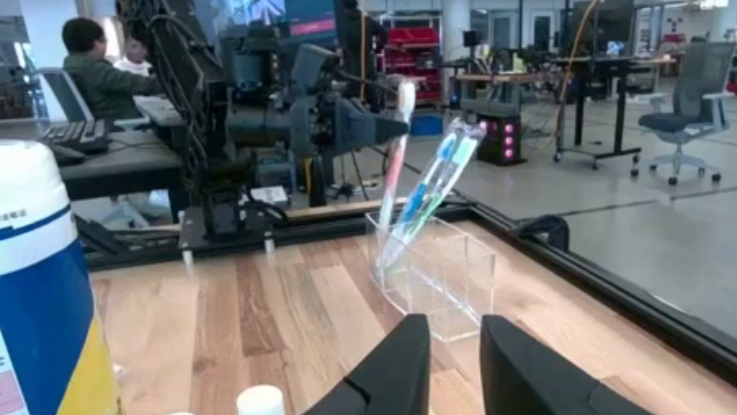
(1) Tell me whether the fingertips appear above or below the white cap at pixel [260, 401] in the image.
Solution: above
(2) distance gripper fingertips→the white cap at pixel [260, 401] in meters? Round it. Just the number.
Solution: 0.18
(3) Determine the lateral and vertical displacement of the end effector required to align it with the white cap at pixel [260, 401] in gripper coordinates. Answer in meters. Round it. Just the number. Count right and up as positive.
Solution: (-0.08, -0.11)
